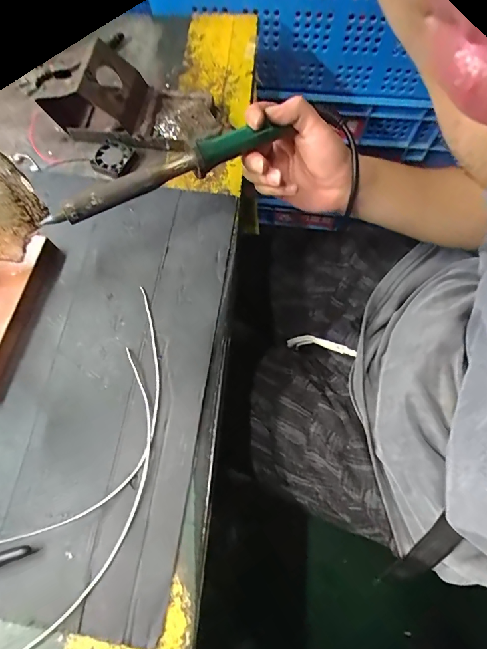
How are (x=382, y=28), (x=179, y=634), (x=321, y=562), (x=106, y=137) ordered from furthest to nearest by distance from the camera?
(x=321, y=562) → (x=382, y=28) → (x=106, y=137) → (x=179, y=634)

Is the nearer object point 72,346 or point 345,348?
point 72,346

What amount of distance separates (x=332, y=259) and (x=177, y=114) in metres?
0.262

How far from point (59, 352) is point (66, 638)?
0.228 m

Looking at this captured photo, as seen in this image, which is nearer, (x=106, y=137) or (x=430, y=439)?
(x=430, y=439)

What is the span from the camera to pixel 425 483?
33.1cm

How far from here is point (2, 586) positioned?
0.989 feet

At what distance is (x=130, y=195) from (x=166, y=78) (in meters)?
0.255

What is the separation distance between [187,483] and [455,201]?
377mm

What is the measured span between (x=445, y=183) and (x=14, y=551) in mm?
503

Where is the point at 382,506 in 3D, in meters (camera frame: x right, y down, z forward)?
(0.135, 0.177, 0.369)

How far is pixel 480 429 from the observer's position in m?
0.256

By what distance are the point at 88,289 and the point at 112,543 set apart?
22.9 centimetres

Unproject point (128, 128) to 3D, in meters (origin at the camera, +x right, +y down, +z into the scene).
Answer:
(-0.127, -0.217, 0.420)

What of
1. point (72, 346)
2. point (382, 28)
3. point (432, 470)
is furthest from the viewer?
point (382, 28)

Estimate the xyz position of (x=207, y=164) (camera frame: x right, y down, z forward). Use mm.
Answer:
(-32, -145, 344)

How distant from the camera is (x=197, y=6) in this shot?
53.0 cm

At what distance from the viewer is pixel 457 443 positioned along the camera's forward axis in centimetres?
26.9

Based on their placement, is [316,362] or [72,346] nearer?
[72,346]

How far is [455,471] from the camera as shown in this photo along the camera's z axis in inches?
10.36

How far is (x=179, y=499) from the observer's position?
1.052 feet

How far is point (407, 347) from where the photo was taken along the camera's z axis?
38.3cm

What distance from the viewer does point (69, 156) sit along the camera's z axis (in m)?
0.432
